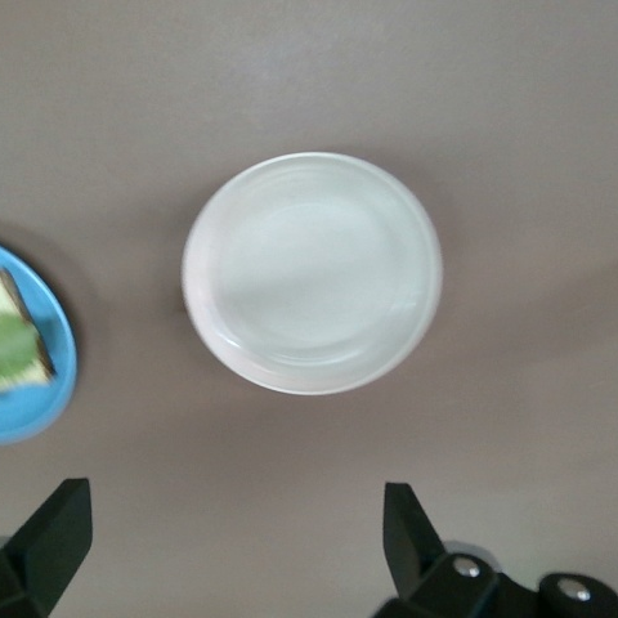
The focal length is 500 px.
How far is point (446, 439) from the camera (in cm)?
47.0
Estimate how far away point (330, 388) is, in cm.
42.9
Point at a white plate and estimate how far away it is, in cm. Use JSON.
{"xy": [310, 271], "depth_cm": 40.9}
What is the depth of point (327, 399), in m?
0.459
